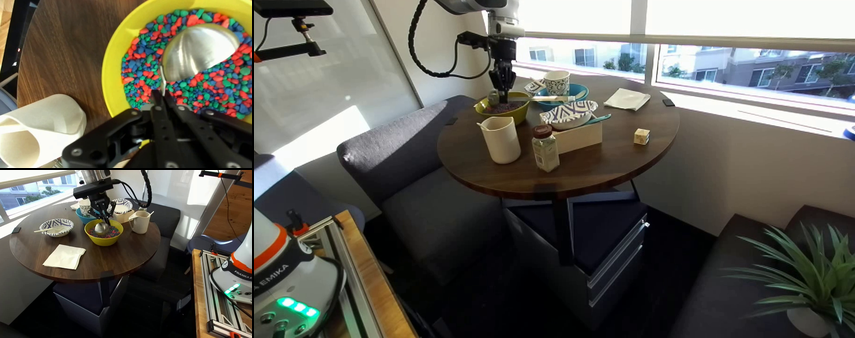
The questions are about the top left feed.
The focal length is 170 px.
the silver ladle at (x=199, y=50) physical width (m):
0.03
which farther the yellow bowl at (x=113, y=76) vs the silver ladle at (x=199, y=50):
yellow bowl
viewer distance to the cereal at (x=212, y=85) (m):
0.19
